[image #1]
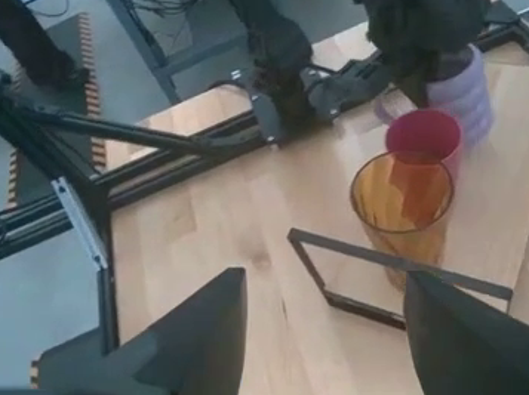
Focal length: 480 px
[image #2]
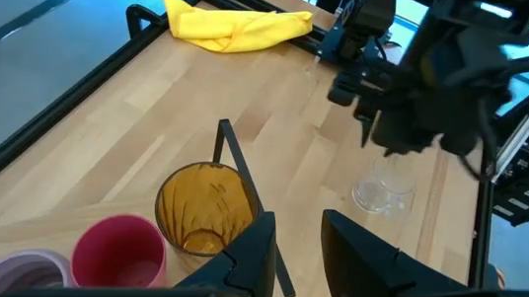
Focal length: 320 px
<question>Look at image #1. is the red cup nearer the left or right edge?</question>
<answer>Right.</answer>
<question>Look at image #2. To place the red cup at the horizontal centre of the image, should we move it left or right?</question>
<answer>Right.</answer>
